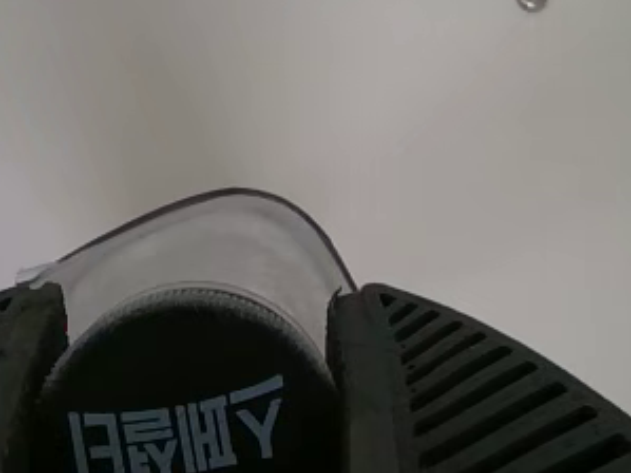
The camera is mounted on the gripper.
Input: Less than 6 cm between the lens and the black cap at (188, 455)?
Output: No.
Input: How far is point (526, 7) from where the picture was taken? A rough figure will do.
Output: 35 cm.
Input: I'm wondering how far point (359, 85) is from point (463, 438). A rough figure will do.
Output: 26 cm.
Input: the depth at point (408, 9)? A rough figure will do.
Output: 34 cm.
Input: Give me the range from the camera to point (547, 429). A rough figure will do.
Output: 9 cm.
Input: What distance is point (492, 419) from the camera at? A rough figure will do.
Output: 9 cm.
